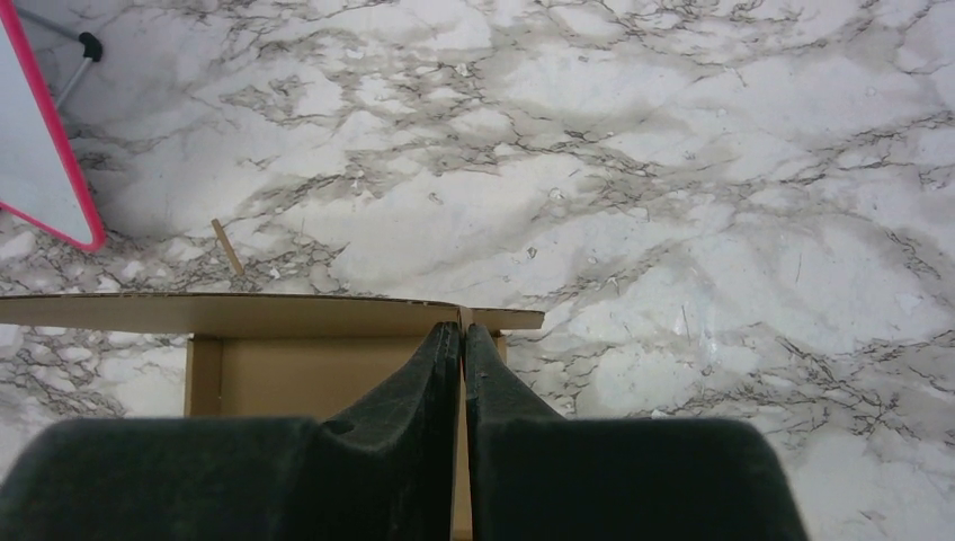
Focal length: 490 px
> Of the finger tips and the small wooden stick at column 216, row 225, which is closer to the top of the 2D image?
The small wooden stick at column 216, row 225 is nearer the top of the 2D image than the finger tips.
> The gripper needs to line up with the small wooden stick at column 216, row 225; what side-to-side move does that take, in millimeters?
191 millimeters to the left or so.
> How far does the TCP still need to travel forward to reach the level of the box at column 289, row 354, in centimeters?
Approximately 8.7 centimeters.
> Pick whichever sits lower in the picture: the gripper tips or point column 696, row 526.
In the picture, point column 696, row 526 appears lower than the gripper tips.
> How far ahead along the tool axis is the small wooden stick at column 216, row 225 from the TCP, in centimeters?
The small wooden stick at column 216, row 225 is 17.9 centimeters ahead.
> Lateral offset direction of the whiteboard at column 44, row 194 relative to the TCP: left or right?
That's left.
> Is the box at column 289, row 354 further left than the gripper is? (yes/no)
yes
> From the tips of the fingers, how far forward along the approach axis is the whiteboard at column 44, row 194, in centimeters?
16.1 centimeters more.
